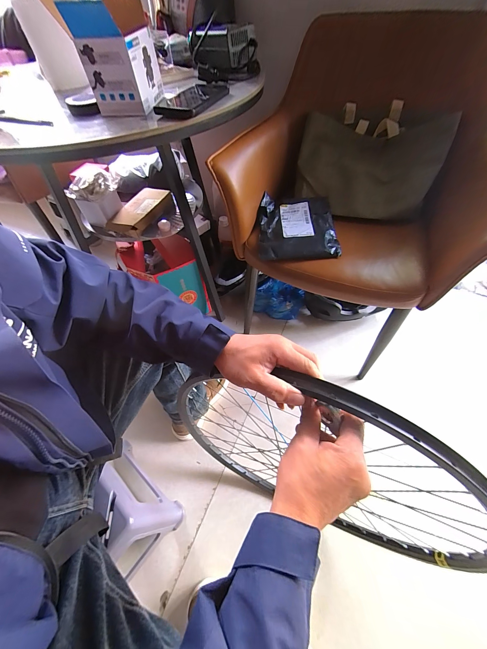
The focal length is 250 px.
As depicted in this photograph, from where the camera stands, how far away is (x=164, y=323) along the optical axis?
331 mm

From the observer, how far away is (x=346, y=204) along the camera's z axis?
2.193ft

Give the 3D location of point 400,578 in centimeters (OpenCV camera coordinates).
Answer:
(36.5, 59.1, 57.9)

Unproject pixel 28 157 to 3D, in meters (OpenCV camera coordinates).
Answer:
(-0.331, -0.258, 0.384)

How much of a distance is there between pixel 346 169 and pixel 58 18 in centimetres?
61.7

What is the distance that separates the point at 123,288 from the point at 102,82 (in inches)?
13.41

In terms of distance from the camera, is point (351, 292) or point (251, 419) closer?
point (351, 292)

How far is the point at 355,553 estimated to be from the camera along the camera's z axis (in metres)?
0.615

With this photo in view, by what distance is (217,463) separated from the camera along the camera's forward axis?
0.737 m

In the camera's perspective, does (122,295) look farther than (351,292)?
No

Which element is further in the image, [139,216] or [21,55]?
[21,55]

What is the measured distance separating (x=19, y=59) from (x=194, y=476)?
1411mm

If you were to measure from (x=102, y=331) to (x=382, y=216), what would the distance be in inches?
27.26

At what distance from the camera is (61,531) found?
0.339m

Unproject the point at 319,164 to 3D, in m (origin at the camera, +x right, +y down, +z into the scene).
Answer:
(0.203, -0.426, 0.664)

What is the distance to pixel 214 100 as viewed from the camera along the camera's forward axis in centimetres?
45.2

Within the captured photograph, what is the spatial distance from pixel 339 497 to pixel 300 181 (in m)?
0.724

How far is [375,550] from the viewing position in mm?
613

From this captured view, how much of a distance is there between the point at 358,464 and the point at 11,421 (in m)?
0.308

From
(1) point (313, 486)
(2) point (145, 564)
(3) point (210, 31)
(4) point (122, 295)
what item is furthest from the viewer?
(2) point (145, 564)

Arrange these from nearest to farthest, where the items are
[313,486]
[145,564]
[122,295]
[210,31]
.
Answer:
[313,486]
[122,295]
[210,31]
[145,564]

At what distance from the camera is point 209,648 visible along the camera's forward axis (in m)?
0.175

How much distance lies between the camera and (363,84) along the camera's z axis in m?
0.589
